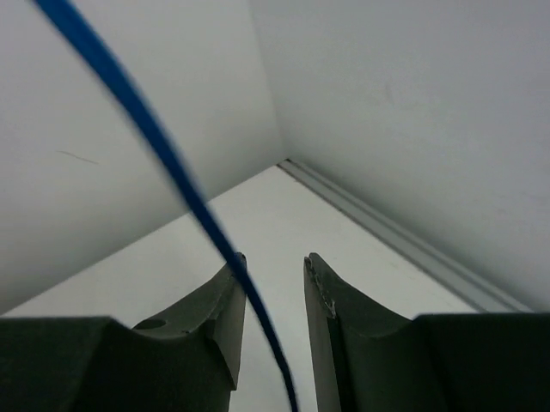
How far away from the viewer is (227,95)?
0.750 m

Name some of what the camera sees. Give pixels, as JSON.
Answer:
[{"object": "thin blue cable", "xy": [155, 137]}]

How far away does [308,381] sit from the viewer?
0.264ft

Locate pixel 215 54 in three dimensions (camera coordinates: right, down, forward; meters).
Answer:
(-0.132, -0.319, 0.696)

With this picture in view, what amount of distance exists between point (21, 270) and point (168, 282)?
36.3cm

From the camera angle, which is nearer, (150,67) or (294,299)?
(294,299)

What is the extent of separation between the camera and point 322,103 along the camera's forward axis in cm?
63.0

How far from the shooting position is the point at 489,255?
460 millimetres

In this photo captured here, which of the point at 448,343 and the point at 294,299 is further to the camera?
the point at 294,299

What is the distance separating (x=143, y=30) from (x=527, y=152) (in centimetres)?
62.8

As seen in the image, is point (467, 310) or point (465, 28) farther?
point (467, 310)

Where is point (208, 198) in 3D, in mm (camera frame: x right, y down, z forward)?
(-177, -24, 846)

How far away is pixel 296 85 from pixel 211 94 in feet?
0.620

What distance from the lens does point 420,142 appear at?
1.553ft

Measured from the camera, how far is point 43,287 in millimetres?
729

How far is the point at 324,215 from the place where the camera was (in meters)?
0.613

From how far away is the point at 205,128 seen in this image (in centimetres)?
75.9

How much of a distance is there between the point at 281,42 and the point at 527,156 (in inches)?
18.66
